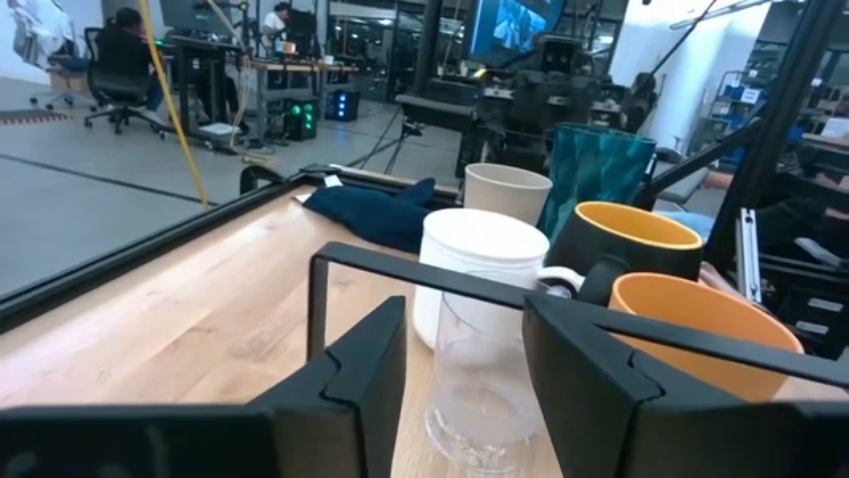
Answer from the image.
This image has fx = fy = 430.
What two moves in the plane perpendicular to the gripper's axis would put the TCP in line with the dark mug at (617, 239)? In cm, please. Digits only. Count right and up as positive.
11.3, -3.8
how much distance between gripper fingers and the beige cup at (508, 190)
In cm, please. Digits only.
27.9
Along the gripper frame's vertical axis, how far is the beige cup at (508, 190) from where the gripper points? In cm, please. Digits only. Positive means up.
-2.9
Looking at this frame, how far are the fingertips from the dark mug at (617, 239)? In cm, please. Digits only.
20.5
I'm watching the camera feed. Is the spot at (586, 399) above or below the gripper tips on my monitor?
below
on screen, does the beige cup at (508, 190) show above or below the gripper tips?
above
